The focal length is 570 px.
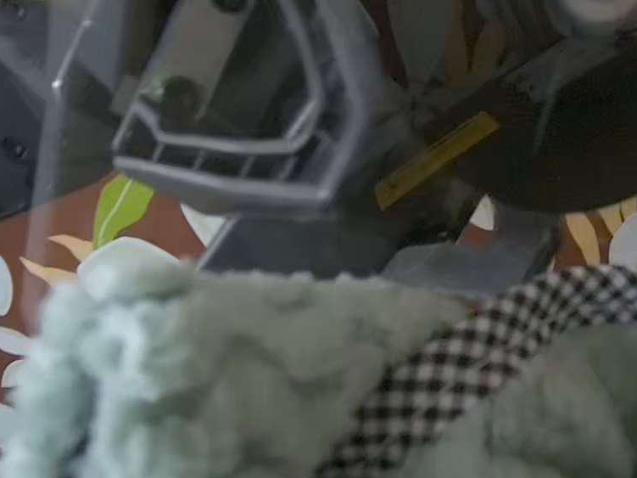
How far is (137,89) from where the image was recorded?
13.6 centimetres

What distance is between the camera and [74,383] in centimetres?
6.7

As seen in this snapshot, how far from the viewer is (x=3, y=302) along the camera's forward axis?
2.034 feet

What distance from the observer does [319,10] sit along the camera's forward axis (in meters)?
0.092

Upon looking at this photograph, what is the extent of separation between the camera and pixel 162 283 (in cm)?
6.8

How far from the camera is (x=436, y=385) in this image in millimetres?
70

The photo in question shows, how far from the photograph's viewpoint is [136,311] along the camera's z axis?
65 mm
